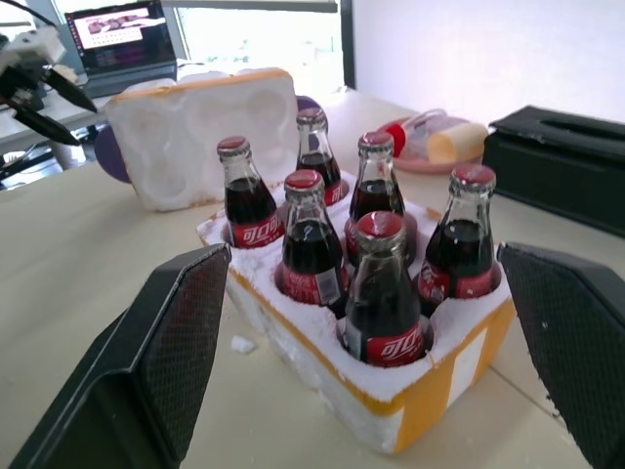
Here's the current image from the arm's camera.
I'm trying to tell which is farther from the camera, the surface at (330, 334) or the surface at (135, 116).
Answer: surface at (135, 116)
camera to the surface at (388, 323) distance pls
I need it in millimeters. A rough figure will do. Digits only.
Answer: 226
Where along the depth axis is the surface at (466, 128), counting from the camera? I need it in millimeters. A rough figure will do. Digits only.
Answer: 589
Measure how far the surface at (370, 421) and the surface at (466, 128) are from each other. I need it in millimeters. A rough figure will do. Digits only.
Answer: 493
